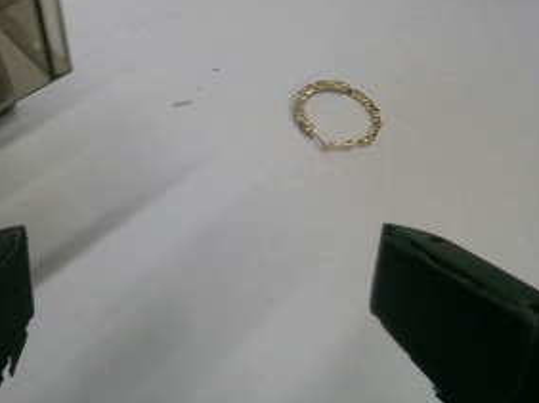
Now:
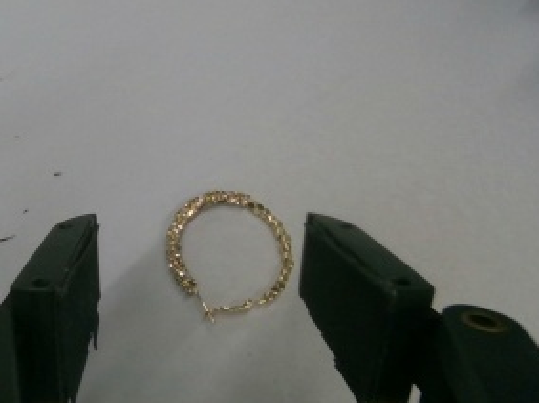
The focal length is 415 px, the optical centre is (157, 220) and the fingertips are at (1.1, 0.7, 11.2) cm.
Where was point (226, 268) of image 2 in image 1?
[335, 124]
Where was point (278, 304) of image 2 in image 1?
[371, 147]
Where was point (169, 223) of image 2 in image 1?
[294, 98]
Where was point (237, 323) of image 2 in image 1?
[345, 155]
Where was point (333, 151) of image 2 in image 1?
[408, 64]
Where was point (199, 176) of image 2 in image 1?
[313, 73]
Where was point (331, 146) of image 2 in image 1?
[406, 60]
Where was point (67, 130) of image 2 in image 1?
[220, 45]
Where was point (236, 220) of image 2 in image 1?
[339, 100]
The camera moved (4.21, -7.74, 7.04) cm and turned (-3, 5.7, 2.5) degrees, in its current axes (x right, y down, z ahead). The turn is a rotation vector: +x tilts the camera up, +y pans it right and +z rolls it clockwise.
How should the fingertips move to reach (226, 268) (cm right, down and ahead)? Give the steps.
Same point in image 1: (335, 124)
Lens distortion: small
With the camera's turn undone = (335, 124) rotated by (3, -5.7, -2.5) degrees = (285, 98)
Disparity in y = 98 - 268 = -170 px
Pixels from centre = 98 - 220 = -122 px
Depth = (focal length * move down - pixels from centre * move ahead) / disparity = (415 * (-7.74) - (-122) * 7.04) / (-170) = (-3212.1 - (-858.88)) / (-170) = -2353.22 / (-170) = 13.8 cm
Right of the camera = (x - centre x) * depth / focal length = (226 - 157) * 13.8 / 415 = 2.3 cm
Down from the camera = (y - centre y) * depth / focal length = (268 - 220) * 13.8 / 415 = 1.6 cm
Offset = (right, down, depth) - fingertips = (2.3, 1.6, 13.8) - (1.1, 0.7, 11.2) = (1.2, 0.9, 2.6) cm
Between the fingers? no
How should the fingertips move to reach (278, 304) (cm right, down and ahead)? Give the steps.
Same point in image 1: (371, 147)
Lens distortion: small
With the camera's turn undone = (371, 147) rotated by (3, -5.7, -2.5) degrees = (319, 120)
Disparity in y = 120 - 304 = -184 px
Pixels from centre = 120 - 220 = -100 px
Depth = (focal length * move down - pixels from centre * move ahead) / disparity = (415 * (-7.74) - (-100) * 7.04) / (-184) = (-3212.1 - (-704)) / (-184) = -2508.1 / (-184) = 13.6 cm
Right of the camera = (x - centre x) * depth / focal length = (278 - 157) * 13.6 / 415 = 4.0 cm
Down from the camera = (y - centre y) * depth / focal length = (304 - 220) * 13.6 / 415 = 2.8 cm
Offset = (right, down, depth) - fingertips = (4.0, 2.8, 13.6) - (1.1, 0.7, 11.2) = (2.9, 2.1, 2.4) cm
Between the fingers? no
